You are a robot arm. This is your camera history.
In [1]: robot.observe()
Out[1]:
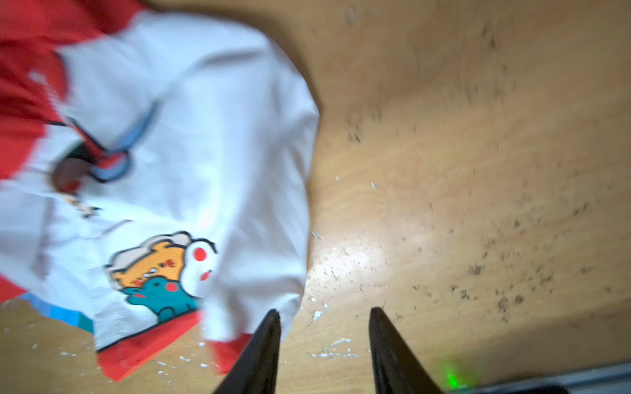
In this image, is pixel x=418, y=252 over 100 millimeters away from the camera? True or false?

true

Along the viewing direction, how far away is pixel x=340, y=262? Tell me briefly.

Looks like 231 millimeters.

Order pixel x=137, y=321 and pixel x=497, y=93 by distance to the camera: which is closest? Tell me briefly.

The closer one is pixel x=497, y=93.

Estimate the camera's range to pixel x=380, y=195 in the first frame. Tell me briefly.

Roughly 212 millimeters.

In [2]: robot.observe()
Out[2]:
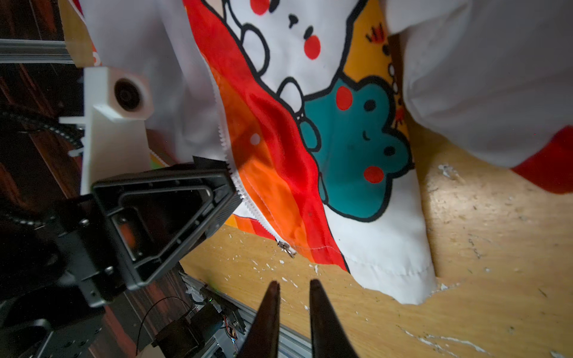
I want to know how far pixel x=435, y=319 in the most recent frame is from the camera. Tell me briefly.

About 147 millimeters from the camera.

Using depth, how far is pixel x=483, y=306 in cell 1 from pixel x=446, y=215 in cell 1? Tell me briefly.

The distance is about 100 millimeters.

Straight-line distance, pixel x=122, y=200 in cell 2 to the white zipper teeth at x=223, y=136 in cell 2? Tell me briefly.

Straight line: 80 millimeters.

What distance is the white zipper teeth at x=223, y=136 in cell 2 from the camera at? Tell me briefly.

About 170 millimeters from the camera.

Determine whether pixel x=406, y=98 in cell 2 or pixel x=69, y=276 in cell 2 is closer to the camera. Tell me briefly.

That would be pixel x=406, y=98 in cell 2.

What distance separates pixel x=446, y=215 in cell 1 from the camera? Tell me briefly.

That's 209 millimeters.

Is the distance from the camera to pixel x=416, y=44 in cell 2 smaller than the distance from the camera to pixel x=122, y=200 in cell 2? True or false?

true

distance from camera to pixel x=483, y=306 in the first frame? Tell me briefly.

Somewhere near 222 millimeters.

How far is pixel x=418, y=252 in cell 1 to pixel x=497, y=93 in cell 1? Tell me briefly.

It comes to 147 millimeters.

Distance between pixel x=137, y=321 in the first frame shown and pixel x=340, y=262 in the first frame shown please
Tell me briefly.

The distance is about 223 millimeters.

